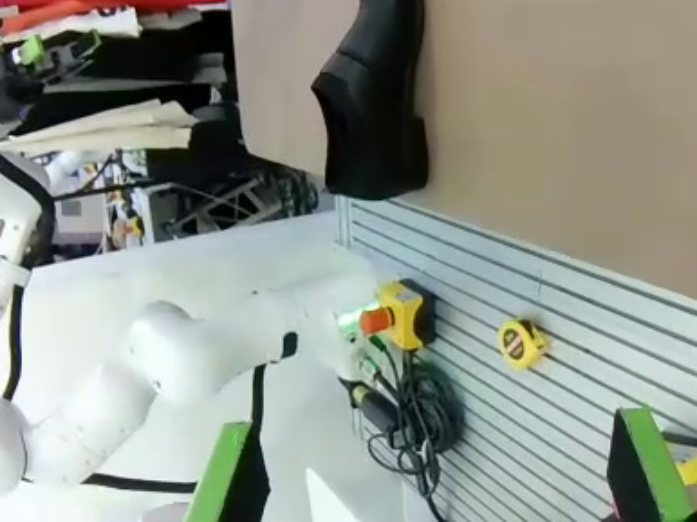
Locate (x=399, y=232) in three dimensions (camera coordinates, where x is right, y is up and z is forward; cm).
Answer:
(7.8, 4.4, 99.9)

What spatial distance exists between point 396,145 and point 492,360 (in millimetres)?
374

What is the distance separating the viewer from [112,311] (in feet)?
6.343

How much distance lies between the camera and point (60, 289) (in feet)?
6.095

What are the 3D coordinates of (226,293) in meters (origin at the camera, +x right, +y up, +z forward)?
(-0.399, -0.106, 2.116)

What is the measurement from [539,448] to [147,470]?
125.8cm

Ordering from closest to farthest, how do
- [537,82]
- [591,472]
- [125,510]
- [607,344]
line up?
1. [537,82]
2. [607,344]
3. [591,472]
4. [125,510]

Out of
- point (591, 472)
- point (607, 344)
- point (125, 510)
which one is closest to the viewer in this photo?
point (607, 344)

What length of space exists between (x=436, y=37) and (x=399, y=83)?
5.6 cm

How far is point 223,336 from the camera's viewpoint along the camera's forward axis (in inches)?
37.68

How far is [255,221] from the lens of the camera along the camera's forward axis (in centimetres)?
374.3

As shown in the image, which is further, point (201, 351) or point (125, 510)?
point (125, 510)

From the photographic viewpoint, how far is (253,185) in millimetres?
3745

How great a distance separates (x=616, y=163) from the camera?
0.428 m

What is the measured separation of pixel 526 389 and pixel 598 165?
428 millimetres

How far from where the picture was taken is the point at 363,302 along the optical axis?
1.038 metres

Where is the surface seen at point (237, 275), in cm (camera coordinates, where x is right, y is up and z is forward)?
(-36.6, -4.8, 213.7)

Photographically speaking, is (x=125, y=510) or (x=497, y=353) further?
(x=125, y=510)

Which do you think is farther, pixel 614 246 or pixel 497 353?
pixel 497 353

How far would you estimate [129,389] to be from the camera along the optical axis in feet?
3.041

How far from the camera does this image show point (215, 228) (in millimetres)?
3712

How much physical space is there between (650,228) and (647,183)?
3.2cm

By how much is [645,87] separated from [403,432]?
30.88 inches
